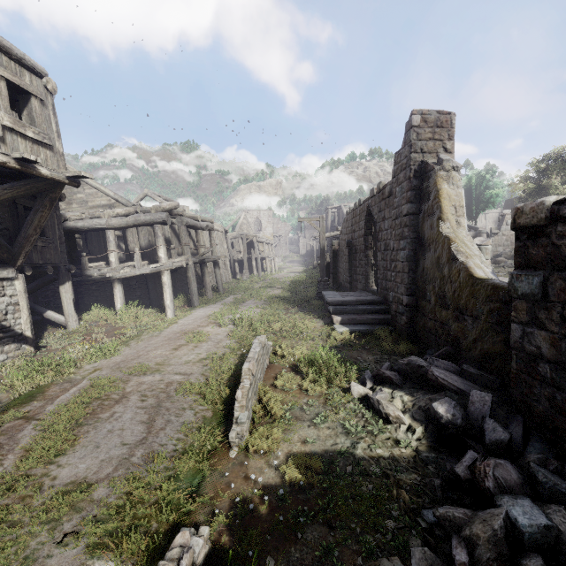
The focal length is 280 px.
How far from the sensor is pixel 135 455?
4422 millimetres

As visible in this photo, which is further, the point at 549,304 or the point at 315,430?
the point at 315,430

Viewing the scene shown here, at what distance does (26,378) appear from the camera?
7.27 metres

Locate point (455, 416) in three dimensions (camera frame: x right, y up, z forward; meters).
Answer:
(2.74, -2.14, 4.52)

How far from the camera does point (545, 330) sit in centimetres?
405

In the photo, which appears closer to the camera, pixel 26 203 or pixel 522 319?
pixel 522 319

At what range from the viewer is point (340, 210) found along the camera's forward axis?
166 feet

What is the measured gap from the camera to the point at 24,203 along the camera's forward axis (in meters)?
9.66

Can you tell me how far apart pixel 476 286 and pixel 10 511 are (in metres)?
8.44

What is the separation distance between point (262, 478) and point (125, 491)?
1856 millimetres

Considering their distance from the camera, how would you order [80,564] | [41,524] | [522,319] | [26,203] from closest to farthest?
[80,564] < [41,524] < [522,319] < [26,203]

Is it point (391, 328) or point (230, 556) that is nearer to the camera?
point (230, 556)

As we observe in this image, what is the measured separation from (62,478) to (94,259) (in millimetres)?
14376

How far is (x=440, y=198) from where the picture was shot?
7488 mm

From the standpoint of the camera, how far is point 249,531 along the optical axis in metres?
3.40

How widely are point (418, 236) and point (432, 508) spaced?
702cm

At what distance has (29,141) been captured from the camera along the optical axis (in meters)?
7.61

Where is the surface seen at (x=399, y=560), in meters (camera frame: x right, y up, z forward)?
(1.28, -3.04, 3.11)

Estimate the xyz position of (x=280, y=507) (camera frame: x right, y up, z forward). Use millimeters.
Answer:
(-30, -2995, 3781)

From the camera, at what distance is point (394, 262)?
388 inches

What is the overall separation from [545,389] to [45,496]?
7.11 m

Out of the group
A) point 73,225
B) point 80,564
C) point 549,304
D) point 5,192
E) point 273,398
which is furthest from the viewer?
point 73,225

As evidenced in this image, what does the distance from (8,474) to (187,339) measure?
5339mm
